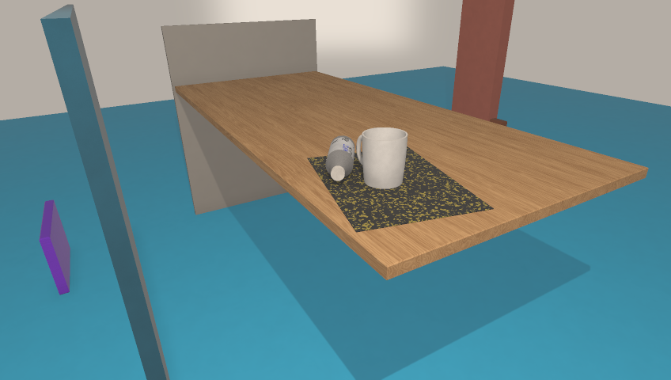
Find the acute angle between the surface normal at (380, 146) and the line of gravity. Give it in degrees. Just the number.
89
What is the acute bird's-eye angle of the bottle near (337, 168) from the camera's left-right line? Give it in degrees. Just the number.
86
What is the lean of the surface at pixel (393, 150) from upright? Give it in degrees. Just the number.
1
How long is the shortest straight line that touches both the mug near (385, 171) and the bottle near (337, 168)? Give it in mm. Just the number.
9
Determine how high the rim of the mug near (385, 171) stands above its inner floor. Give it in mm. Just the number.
106
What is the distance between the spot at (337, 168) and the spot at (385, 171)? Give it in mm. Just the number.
102
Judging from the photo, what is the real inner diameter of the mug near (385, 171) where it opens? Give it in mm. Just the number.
89
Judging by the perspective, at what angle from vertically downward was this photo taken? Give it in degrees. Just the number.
65
